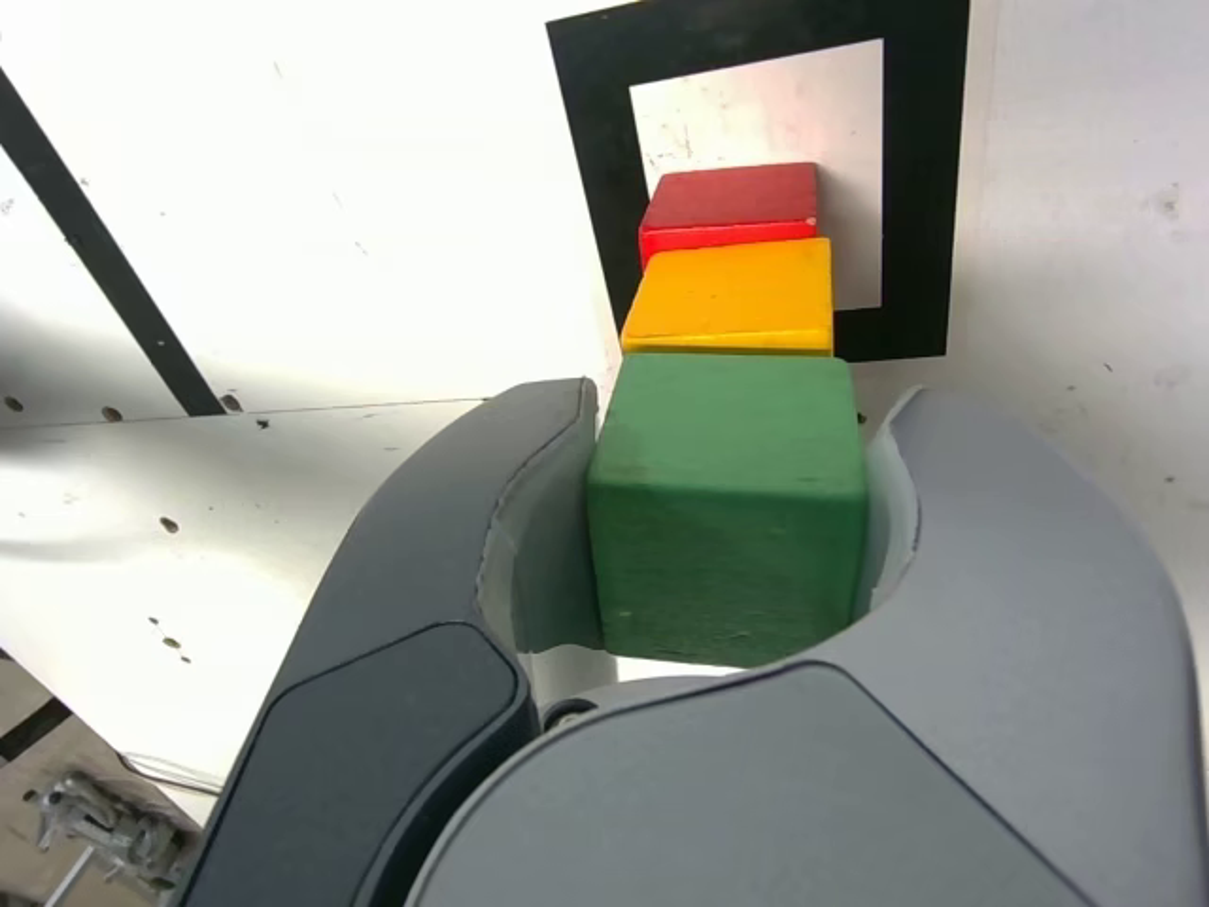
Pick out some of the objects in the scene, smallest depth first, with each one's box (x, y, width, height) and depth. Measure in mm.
- yellow block: [622, 238, 211, 117], 146 mm
- red block: [639, 163, 179, 105], 173 mm

